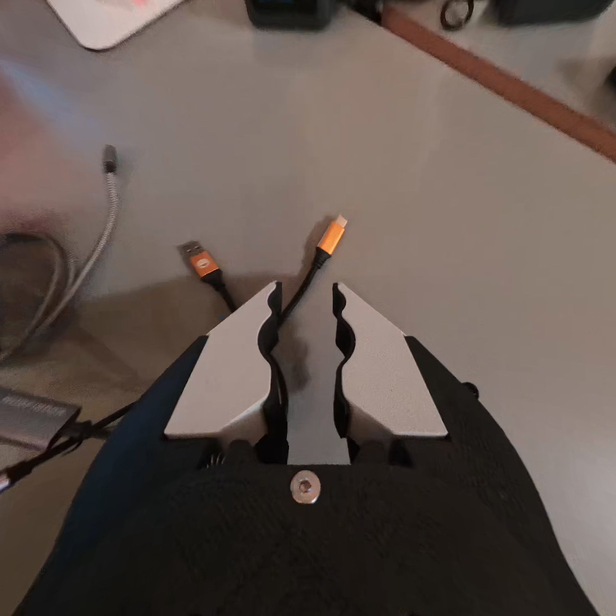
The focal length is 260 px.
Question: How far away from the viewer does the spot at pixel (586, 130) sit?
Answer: Around 178mm

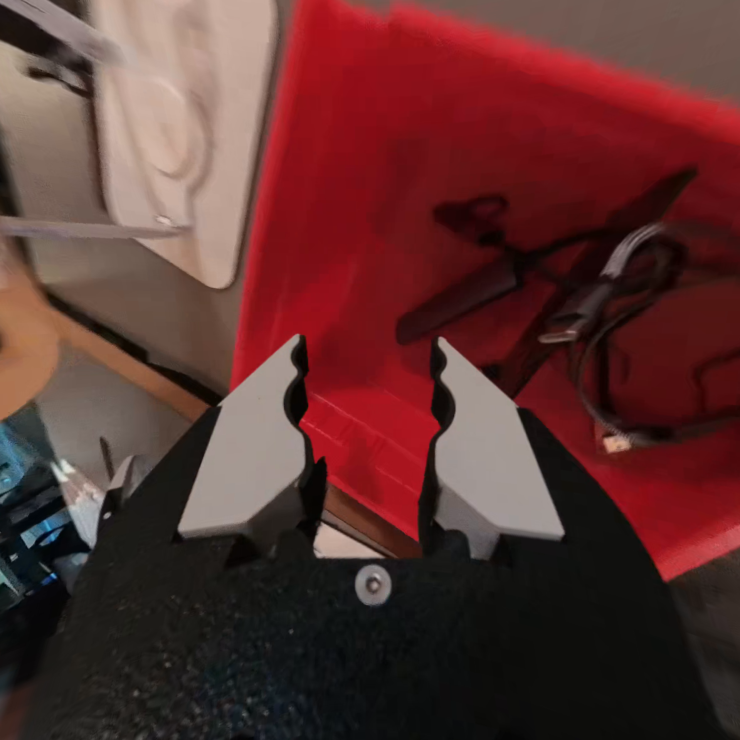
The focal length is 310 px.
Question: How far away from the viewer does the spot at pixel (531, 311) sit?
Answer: Around 204mm

